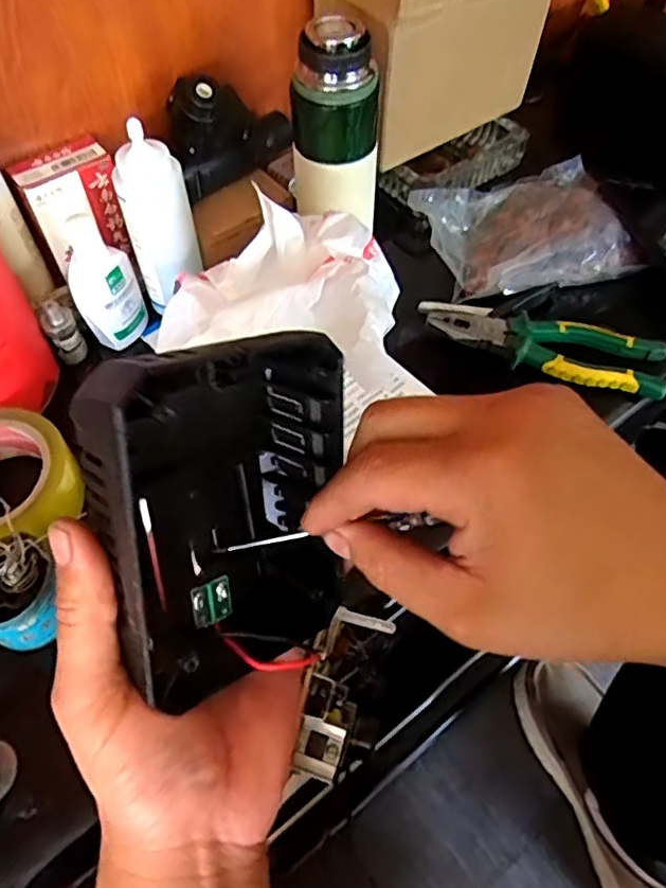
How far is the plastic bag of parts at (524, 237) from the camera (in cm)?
58.8
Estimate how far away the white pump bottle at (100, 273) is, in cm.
52.2
